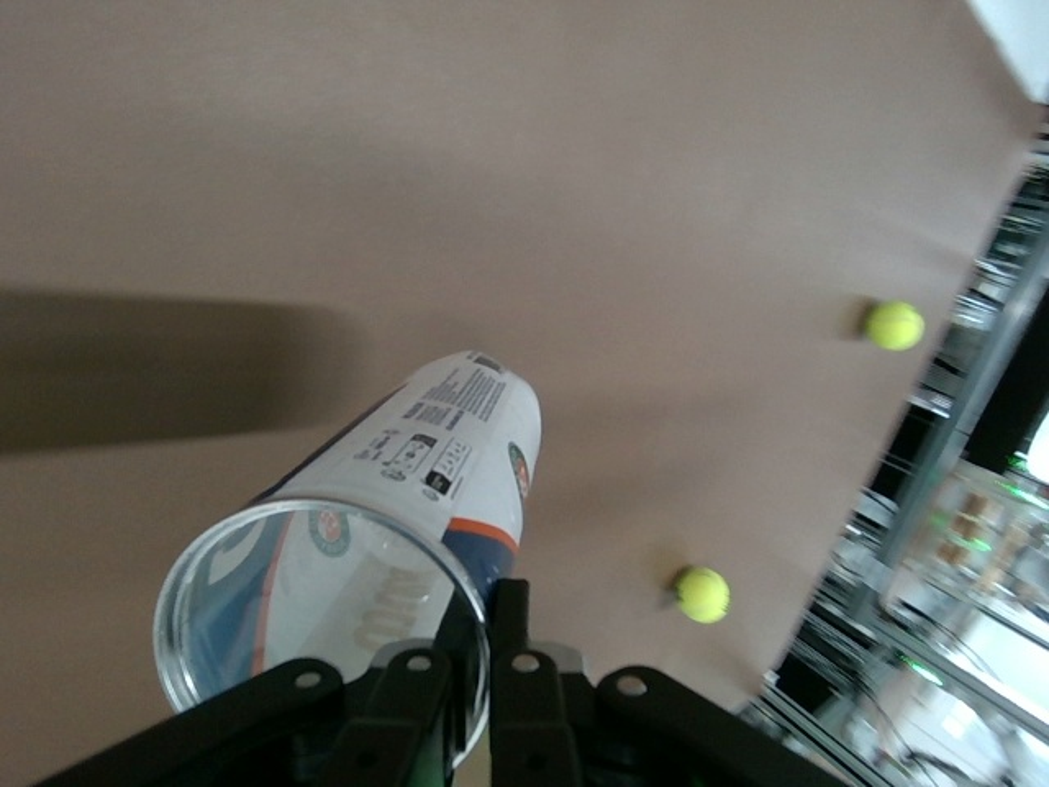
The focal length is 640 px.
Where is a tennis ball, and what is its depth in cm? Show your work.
Position in the image: (894, 323)
Edge pixels: (894, 302), (894, 350)
Apparent size = 350 - 302 = 48 px
Physical size ≈ 6.7 cm
Depth = focal length * physical size / apparent size = 640 * 6.7 / 48 = 89.3 cm
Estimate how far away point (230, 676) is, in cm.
17.2
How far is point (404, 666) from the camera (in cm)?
11.9
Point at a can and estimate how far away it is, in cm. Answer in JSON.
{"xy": [381, 545], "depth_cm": 22.0}
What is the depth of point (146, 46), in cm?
26.3
